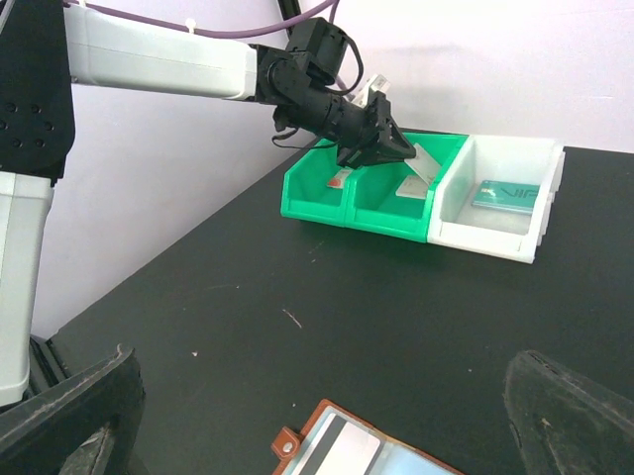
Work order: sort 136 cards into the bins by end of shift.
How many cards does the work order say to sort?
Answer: 136 cards
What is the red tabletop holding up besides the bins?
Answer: The tabletop is black, not red; a brown-edged item with a snap is also on it.
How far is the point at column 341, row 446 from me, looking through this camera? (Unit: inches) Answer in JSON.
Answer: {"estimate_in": 13.6}
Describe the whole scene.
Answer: A robot arm with white links and a black gripper reaches over green and white open bins holding card-like items on a dark tabletop. In the foreground, a brown-edged item with a snap tab and card-like pieces lies partly in view, between two dark gripper fingers. A pale wall stands behind the table.
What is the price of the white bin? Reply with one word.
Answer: Unknown
